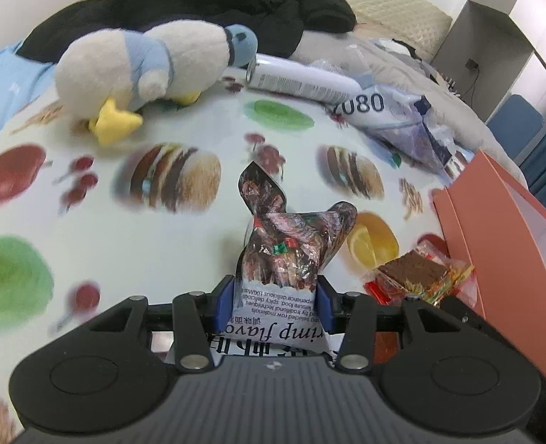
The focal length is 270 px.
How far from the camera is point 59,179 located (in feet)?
0.618

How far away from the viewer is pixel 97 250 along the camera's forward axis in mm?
167

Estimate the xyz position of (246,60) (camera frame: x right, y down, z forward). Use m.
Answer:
(-0.037, -0.221, 0.322)

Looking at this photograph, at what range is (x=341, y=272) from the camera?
231 millimetres

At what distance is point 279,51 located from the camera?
0.453 meters

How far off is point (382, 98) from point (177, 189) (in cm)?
36.0

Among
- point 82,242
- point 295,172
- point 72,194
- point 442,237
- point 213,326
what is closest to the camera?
point 213,326

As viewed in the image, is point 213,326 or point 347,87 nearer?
point 213,326

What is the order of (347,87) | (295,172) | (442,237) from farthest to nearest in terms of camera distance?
1. (347,87)
2. (442,237)
3. (295,172)

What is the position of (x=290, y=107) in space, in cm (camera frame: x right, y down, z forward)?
(2.7, -17.8, 39.2)

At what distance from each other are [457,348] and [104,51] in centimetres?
29.9

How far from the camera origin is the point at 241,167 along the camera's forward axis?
27.3 cm

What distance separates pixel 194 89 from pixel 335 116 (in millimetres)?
243

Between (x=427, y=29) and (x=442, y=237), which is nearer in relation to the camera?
(x=442, y=237)

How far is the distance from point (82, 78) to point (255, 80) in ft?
0.873

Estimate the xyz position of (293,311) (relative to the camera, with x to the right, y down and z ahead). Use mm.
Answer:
(10, 43, 125)

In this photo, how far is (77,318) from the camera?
13.1cm

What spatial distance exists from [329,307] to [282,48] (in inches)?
20.20

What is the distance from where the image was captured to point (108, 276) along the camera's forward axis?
159mm

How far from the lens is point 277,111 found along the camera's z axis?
369 millimetres

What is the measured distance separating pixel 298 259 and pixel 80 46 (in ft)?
0.860

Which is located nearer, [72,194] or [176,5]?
[72,194]

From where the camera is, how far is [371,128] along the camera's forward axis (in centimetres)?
40.6
